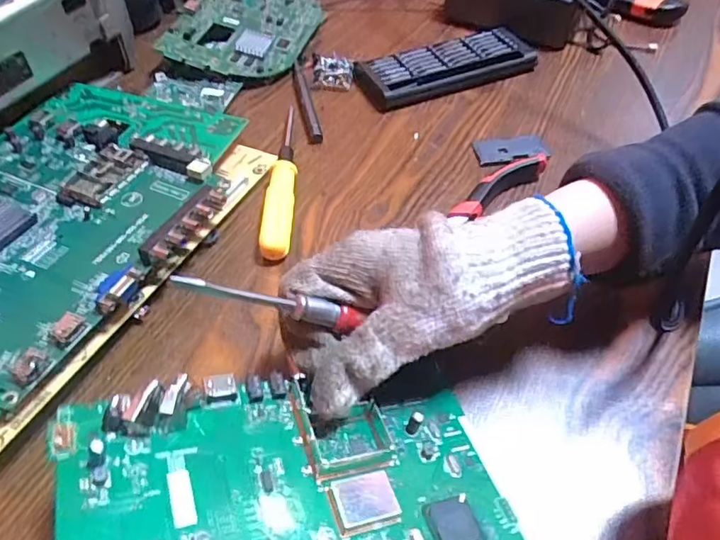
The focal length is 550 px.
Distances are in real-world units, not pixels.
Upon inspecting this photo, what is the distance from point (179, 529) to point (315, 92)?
37.7 cm

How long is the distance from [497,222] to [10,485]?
27.3 cm

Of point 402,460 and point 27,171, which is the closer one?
point 402,460

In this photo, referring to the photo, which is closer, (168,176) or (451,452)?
(451,452)

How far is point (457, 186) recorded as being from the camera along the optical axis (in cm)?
41.0

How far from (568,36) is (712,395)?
1.220ft

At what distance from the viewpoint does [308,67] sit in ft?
1.68

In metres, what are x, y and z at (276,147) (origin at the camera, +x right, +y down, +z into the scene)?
(-0.068, -0.100, 0.450)

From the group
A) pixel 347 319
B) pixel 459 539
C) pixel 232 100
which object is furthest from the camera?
pixel 232 100

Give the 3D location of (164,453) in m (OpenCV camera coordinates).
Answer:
(-0.082, 0.077, 0.233)

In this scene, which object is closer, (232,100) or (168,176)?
(168,176)

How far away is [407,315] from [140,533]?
137 millimetres

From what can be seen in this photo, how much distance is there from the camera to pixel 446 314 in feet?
0.83

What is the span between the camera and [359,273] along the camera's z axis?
0.26 metres

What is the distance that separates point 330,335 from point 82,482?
0.12m

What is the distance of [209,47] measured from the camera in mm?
512

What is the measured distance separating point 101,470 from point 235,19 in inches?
17.47

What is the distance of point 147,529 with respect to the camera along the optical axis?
209 millimetres

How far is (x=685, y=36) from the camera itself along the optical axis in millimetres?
551

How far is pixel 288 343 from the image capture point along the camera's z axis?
274mm

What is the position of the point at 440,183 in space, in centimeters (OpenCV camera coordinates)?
(6.0, -6.4, 41.3)

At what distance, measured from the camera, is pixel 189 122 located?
430 mm

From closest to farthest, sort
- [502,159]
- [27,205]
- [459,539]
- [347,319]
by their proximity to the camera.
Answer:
[459,539] < [347,319] < [27,205] < [502,159]
